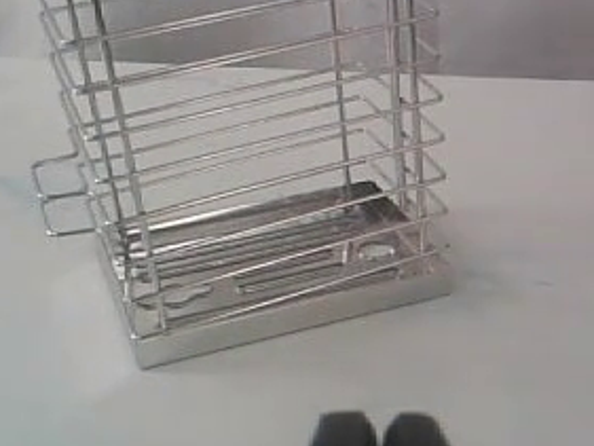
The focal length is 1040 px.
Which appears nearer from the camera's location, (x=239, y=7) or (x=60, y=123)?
(x=60, y=123)

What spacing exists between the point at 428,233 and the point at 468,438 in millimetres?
154

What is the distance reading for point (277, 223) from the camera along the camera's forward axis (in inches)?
20.21

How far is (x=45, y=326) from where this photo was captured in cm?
45.6

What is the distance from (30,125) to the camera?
0.66 m

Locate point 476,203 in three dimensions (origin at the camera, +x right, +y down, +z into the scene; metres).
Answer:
(0.093, -0.010, 0.534)

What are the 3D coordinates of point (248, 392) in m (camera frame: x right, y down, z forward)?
(-0.019, 0.065, 0.404)

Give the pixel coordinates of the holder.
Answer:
(229, 70)

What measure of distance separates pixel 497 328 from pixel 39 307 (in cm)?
20.1

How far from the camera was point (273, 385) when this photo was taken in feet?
1.33

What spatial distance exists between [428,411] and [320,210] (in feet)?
0.49

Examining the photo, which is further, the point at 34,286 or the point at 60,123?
the point at 60,123

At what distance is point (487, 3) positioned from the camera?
78.4 centimetres

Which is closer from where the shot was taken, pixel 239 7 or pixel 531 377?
pixel 531 377

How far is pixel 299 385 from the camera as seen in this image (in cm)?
40.6

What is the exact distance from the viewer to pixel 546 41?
786 mm

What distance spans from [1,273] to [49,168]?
11.9 centimetres

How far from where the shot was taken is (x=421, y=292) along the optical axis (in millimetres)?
452
